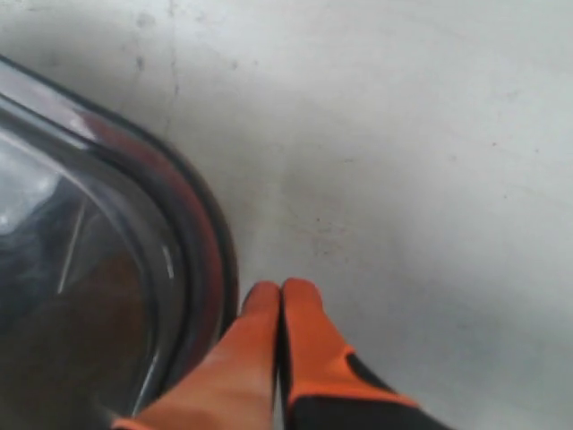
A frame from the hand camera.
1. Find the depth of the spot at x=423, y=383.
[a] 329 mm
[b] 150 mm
b
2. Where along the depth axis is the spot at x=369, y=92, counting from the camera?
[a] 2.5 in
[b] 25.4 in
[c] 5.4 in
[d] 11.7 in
c
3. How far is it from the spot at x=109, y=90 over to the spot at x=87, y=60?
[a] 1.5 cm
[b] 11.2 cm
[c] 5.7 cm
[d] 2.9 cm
a
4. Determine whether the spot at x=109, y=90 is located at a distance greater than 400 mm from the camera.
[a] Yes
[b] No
b
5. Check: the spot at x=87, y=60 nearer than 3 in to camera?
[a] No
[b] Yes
a
